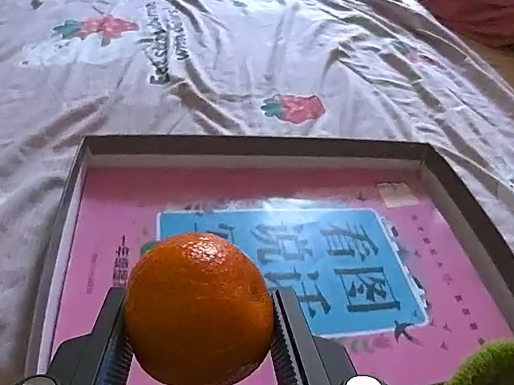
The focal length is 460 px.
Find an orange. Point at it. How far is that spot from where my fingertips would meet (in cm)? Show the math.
Where the fingertips would meet: pixel (205, 302), depth: about 13.1 cm
Orange: pixel (199, 318), depth: about 9.6 cm
Ahead = object depth - fingertip depth = 9.6 - 13.1 = -3.5 cm
Right of the fingertips: about -0.1 cm
Down from the fingertips: about -0.6 cm
Straight-line distance = sqrt(ahead^2 + right^2 + down^2) = sqrt((-3.5)^2 + (-0.1)^2 + (-0.6)^2) = 3.6 cm
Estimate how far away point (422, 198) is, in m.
0.35
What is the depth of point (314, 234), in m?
0.32
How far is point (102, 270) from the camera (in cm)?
28.1
